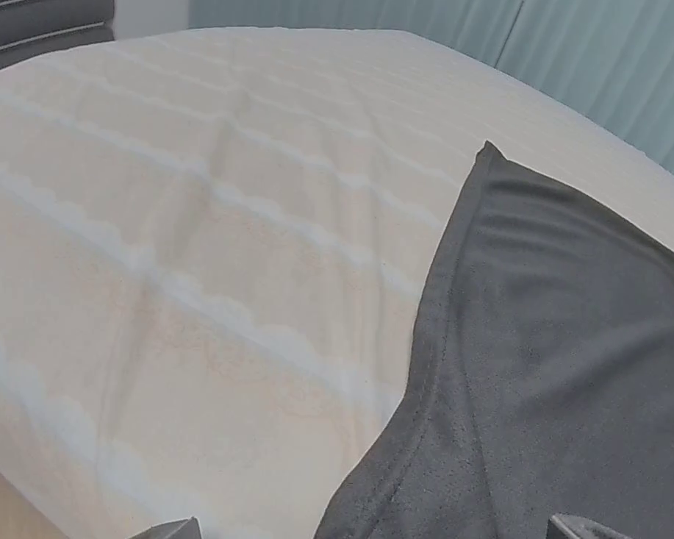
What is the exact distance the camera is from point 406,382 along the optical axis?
157 millimetres

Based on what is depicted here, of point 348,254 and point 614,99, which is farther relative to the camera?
point 614,99

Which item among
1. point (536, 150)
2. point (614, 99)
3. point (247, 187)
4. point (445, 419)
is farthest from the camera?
point (614, 99)

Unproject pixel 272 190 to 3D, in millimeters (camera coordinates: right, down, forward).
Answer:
(-41, -50, 242)

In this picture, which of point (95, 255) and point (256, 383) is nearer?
point (256, 383)

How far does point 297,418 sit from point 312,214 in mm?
131

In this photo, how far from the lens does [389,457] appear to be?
12.6 centimetres

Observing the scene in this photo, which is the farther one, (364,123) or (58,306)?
(364,123)

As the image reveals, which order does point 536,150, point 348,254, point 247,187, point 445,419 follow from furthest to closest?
point 536,150 > point 247,187 > point 348,254 > point 445,419

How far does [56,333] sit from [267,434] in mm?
99

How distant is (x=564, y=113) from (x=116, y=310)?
1.127 meters

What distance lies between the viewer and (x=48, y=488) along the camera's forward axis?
119 millimetres

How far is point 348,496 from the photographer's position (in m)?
0.113

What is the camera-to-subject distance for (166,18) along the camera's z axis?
6.830ft

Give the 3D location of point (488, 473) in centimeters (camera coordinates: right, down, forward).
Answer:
(5.7, 7.6, 12.5)

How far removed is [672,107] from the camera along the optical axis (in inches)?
44.99

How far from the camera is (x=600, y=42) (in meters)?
1.182

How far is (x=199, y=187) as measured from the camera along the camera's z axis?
0.743 feet

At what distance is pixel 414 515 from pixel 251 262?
0.446 ft

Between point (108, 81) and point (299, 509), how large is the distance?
40.9 centimetres

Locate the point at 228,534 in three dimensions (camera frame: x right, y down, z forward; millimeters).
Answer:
(-37, 83, 104)

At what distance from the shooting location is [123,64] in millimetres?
383

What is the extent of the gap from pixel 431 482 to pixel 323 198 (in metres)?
0.182
